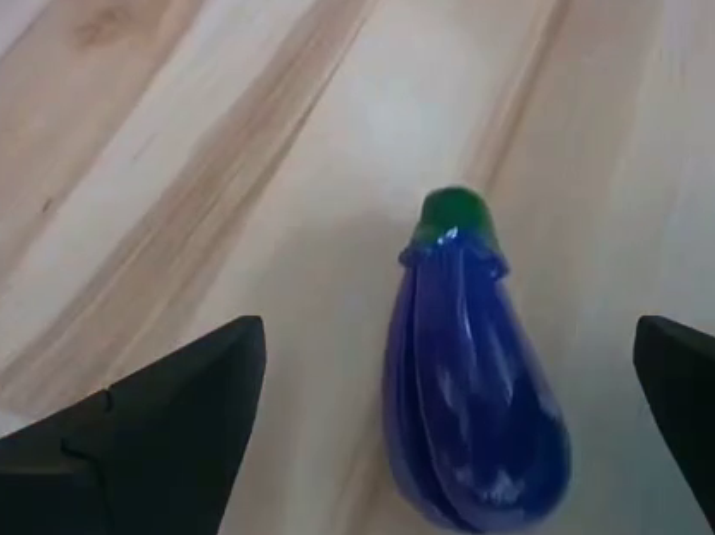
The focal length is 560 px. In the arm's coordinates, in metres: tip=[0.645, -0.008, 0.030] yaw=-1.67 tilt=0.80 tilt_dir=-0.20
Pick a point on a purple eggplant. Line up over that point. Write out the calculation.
Purple eggplant: at (472, 376)
Spot straight below the gripper: (468, 340)
Offset right in the image ≈ 0.000 m
Offset up in the image ≈ -0.008 m
Image right, in the arm's axes = (cos(yaw), sin(yaw)) = (cos(-1.67), sin(-1.67)) = (-0.099, -0.995)
Image up, in the arm's axes = (-sin(yaw), cos(yaw)) = (0.995, -0.099)
Move = offset right × image right + offset up × image up = 0.000 × (-0.099, -0.995) + (-0.008) × (0.995, -0.099) = (-0.008, 0.001) m
New position = tip + move = (0.645, -0.008) + (-0.008, 0.001) = (0.637, -0.007) m
Distance to move = √((-0.008)² + 0.001²) = 0.008 m
Lined up already (within 0.02 m)? 0.008 < 0.02, so yes
